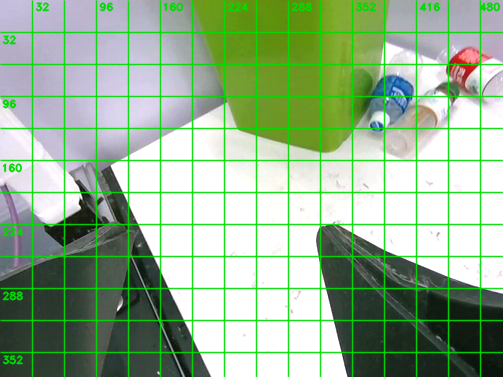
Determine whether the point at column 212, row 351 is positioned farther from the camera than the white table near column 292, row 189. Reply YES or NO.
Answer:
NO.
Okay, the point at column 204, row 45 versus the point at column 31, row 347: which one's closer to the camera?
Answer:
The point at column 31, row 347.
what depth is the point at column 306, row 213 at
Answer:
54.8 cm.
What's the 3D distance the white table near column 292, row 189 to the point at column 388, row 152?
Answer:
17.8 cm.
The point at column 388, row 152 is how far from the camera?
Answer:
60.1 cm.
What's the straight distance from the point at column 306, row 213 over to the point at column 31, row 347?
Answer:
49.4 cm.
